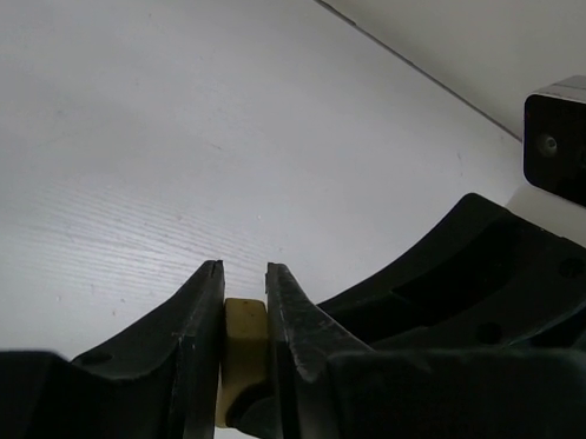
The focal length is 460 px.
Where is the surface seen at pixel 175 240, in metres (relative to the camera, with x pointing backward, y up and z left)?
(-0.405, -0.019, 0.105)

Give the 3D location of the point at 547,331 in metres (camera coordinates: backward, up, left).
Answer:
(-0.143, -0.034, -0.077)

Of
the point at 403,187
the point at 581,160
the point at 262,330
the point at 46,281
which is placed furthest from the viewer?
the point at 403,187

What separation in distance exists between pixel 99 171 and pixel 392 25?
20.02 inches

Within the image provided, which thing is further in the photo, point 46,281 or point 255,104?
point 255,104

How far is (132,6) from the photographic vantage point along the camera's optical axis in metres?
0.437

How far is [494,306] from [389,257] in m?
0.443

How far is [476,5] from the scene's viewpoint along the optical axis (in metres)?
0.654

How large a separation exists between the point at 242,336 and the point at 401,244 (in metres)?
0.515

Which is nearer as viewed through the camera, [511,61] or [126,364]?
[126,364]

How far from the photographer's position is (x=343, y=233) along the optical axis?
1.793ft

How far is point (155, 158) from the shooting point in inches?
16.24

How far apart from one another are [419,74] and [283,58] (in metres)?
0.291

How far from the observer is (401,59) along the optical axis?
2.396 ft

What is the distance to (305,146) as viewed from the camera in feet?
1.780

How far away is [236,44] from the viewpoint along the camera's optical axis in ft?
1.682

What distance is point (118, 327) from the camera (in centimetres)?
35.5

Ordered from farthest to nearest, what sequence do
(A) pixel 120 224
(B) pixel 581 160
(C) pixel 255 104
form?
(C) pixel 255 104, (A) pixel 120 224, (B) pixel 581 160

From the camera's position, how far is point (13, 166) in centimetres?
33.4

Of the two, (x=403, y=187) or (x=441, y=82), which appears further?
(x=441, y=82)

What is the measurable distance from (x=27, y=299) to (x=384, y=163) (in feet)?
1.525

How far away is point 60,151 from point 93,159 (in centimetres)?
2.6

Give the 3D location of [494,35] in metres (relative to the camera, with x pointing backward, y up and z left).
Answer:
(-0.704, 0.274, -0.300)
